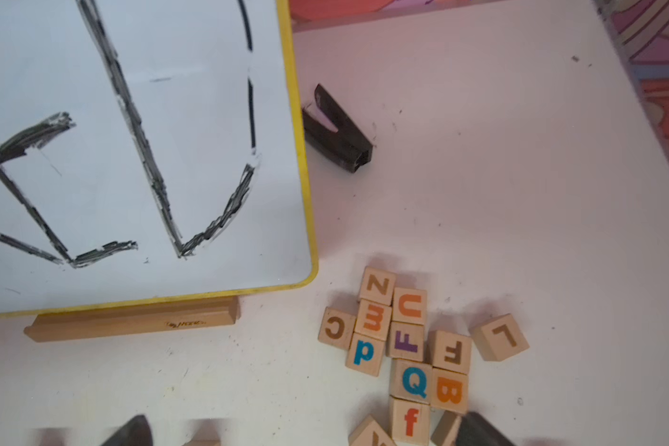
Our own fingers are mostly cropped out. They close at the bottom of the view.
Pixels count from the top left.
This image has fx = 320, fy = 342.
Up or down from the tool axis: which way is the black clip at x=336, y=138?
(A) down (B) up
B
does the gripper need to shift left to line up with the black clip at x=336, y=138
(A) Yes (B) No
B
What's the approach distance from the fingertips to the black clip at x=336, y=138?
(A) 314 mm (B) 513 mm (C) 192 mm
A
